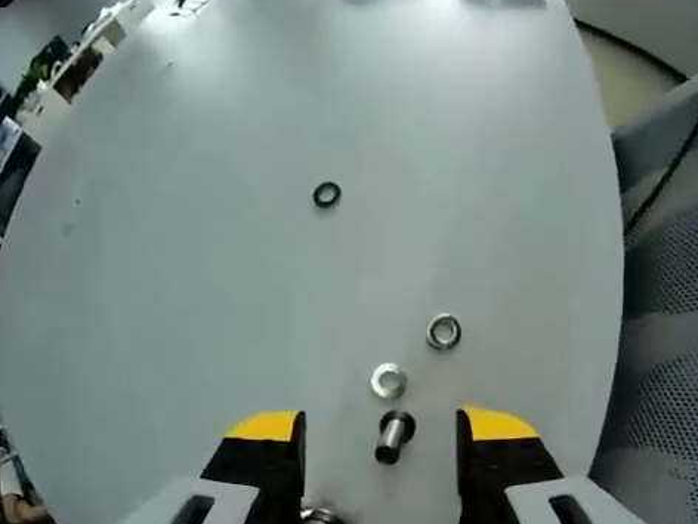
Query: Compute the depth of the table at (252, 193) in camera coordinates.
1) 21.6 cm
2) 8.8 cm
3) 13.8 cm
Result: 1)
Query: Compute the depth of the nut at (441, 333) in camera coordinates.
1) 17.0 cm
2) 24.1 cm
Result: 1)
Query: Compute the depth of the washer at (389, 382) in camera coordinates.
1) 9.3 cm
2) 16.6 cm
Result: 2)
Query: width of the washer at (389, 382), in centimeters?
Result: 2.1 cm
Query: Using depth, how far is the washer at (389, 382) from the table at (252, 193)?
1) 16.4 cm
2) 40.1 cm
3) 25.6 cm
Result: 1)
